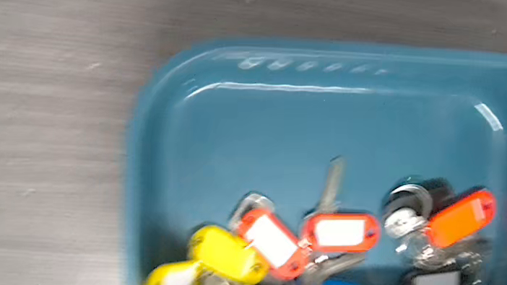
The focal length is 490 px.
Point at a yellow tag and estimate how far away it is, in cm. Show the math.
Position in the image: (225, 255)
Edges: (192, 237), (266, 274)
Size in pixels = √((266 - 192)² + (274 - 237)²) = 83 px
Real size ≈ 4.9 cm
Depth = focal length × real size / size in pixels = 490 × 4.9 / 83 = 28.9 cm
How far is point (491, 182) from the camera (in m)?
0.313
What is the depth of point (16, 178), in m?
0.268
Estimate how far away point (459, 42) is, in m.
0.300
